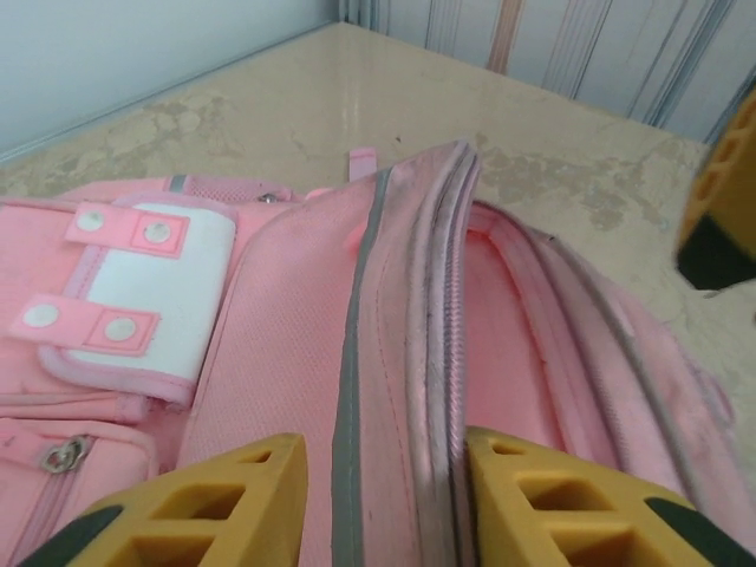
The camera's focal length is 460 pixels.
In the gripper's camera frame, the direction toward the metal zipper slider at 64,457 is down.
With respect to the fingers, the bag at 190,318 is located on the left.
The left/right displacement of the metal zipper slider at 64,457 relative to the tool tip is 117 millimetres to the left.
In this image, the depth of the bag at 190,318 is roughly 218 millimetres.
